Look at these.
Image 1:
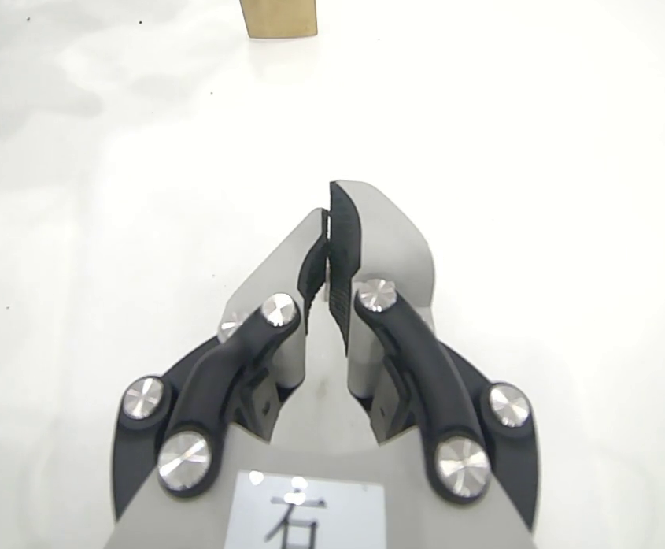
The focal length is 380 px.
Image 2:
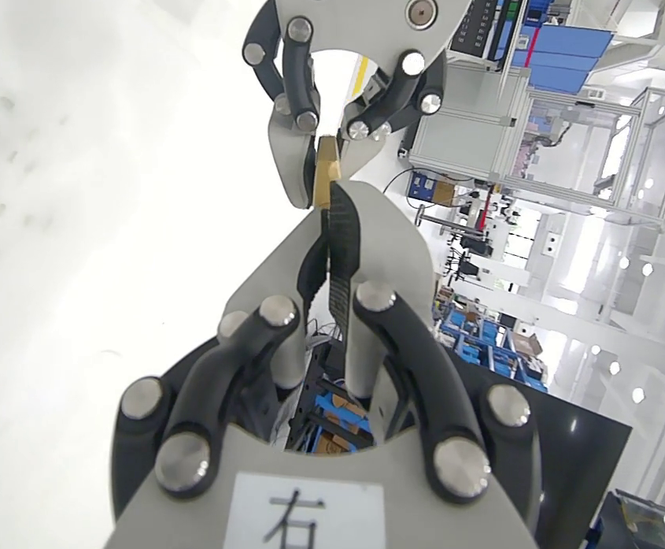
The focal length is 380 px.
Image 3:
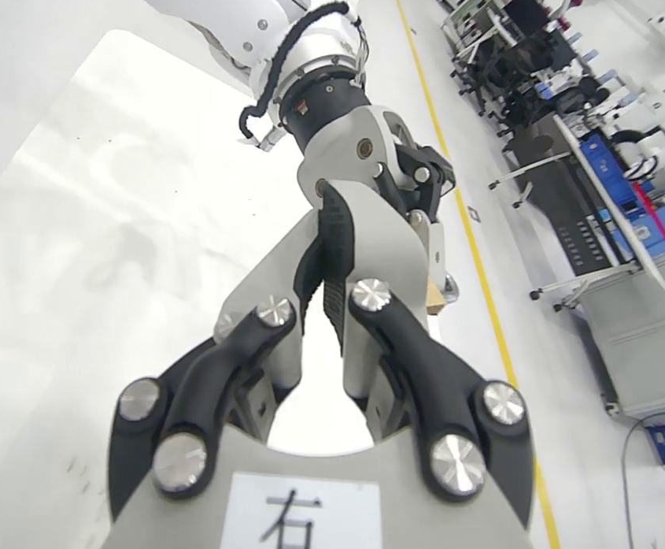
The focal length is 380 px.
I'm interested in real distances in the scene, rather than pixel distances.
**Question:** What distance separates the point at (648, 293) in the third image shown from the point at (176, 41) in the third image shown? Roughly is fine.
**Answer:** approximately 3500 millimeters

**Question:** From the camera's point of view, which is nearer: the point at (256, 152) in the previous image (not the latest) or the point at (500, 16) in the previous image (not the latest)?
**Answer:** the point at (256, 152) in the previous image (not the latest)

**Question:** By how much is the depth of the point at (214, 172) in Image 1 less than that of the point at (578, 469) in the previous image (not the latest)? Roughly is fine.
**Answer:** 2033 millimeters

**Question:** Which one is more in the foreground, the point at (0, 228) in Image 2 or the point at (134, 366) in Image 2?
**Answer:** the point at (0, 228) in Image 2

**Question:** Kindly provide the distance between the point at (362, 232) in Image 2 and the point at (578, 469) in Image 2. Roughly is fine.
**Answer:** approximately 2720 millimeters

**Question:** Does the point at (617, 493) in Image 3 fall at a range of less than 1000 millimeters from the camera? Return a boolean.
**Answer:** false

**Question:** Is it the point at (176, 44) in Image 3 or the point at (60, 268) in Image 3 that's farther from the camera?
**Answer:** the point at (176, 44) in Image 3

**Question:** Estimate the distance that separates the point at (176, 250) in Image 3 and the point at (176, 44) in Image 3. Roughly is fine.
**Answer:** approximately 1552 millimeters

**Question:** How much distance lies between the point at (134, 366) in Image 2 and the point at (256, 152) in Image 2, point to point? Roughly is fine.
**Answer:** approximately 254 millimeters

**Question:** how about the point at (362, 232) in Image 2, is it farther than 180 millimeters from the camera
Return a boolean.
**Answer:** false

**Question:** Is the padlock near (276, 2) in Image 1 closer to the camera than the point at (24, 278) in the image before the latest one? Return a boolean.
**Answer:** true

